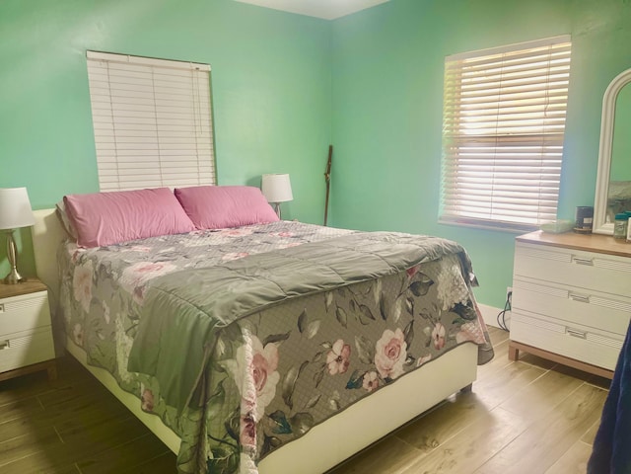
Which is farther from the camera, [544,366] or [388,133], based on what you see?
[388,133]

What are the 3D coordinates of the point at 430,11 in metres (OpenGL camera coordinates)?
(0.85, 1.67, -3.33)

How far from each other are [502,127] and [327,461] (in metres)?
2.45

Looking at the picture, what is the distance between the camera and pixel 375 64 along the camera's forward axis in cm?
379

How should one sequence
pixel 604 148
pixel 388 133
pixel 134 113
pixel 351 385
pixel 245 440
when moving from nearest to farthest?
pixel 245 440
pixel 351 385
pixel 604 148
pixel 134 113
pixel 388 133

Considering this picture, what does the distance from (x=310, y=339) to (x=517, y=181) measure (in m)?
2.13

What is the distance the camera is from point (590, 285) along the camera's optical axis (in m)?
2.33

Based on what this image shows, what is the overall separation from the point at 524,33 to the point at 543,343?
1.92m

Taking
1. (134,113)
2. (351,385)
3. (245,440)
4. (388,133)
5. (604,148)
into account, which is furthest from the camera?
(388,133)

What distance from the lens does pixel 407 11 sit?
11.4 feet

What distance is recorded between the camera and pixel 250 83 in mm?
3680

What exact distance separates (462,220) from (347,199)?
119cm

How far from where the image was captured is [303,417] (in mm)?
1567

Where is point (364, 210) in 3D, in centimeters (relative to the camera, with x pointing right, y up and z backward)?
(44, 24, -409)

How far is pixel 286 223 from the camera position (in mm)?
3244

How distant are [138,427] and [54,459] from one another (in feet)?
1.13

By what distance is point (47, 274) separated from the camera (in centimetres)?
278

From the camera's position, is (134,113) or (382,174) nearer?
(134,113)

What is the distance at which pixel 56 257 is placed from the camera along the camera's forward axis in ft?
9.18

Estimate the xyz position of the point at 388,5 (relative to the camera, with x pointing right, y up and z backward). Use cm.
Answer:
(59, 186, -361)

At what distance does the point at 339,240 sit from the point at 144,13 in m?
2.13

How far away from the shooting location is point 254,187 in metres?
3.68

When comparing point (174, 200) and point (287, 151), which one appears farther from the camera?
point (287, 151)
